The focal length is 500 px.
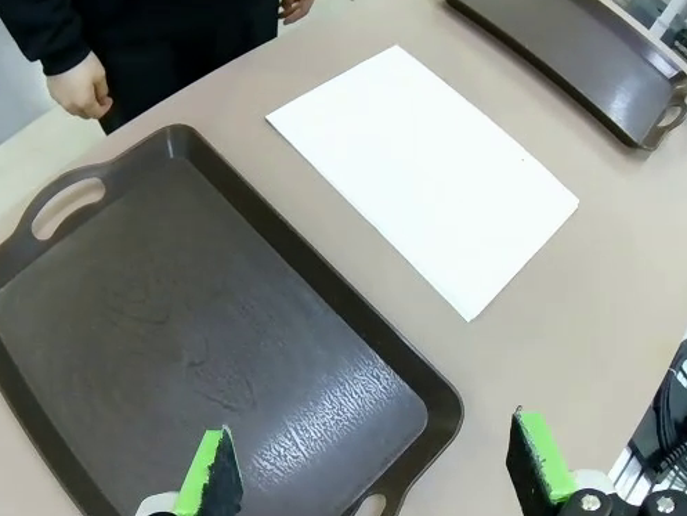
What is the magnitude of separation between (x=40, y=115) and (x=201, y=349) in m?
1.656

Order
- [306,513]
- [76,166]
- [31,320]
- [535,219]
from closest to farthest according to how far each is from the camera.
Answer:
1. [306,513]
2. [31,320]
3. [76,166]
4. [535,219]

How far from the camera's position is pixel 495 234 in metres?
0.495

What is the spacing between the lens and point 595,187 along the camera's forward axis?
55.0cm

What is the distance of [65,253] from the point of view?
0.417 m

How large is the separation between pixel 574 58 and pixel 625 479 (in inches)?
24.01

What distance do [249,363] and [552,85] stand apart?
0.535 m

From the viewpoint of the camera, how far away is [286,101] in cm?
53.0

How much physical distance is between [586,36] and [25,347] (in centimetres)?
86.1

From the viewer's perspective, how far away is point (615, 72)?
0.659 m

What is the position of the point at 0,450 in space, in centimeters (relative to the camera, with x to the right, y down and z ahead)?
(-29.5, 15.8, 33.2)

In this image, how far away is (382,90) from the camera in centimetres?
55.9

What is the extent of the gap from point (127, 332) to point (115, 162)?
0.168 metres

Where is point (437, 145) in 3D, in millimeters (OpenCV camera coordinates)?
(103, -124, 534)

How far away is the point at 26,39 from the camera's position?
44.4 cm

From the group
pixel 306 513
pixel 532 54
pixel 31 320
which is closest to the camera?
pixel 306 513

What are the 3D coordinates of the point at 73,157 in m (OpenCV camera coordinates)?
(-0.918, -0.356, 1.514)

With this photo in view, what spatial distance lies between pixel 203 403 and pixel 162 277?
0.388ft

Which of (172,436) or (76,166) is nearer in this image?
(172,436)

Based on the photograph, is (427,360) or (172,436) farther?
(427,360)

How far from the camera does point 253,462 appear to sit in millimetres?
367

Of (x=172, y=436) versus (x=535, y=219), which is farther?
(x=535, y=219)

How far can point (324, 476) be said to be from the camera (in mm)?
370
